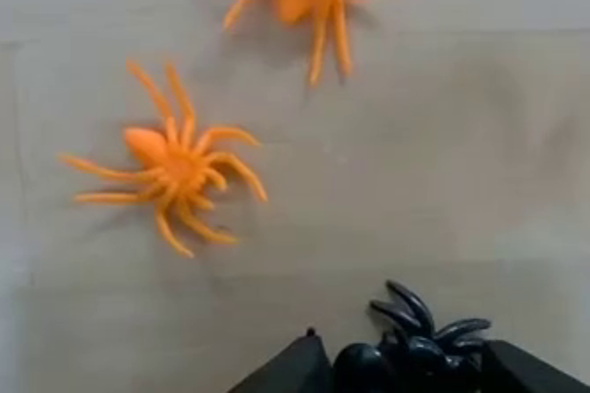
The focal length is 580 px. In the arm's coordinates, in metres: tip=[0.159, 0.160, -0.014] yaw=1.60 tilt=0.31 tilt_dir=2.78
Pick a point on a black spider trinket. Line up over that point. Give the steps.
Black spider trinket: pixel (410, 377)
Where the gripper would land: (409, 370)
Offset right in the picture ≈ -0.002 m
Offset up in the picture ≈ 0.001 m
Picture right, in the arm's axes = (cos(yaw), sin(yaw)) = (cos(1.60), sin(1.60)) = (-0.029, 1.000)
Picture up, in the arm's axes = (-sin(yaw), cos(yaw)) = (-1.000, -0.029)
Move = offset right * picture right + offset up * picture up = -0.002 * (-0.029, 1.000) + 0.001 * (-1.000, -0.029) = (-0.001, -0.002) m
Goal = tip + move = (0.159, 0.160) + (-0.001, -0.002) = (0.158, 0.158) m
Length of the move = sqrt((-0.001)^2 + (-0.002)^2) = 0.002 m
Already lined up (within 0.02 m)? 0.002 < 0.02, so yes
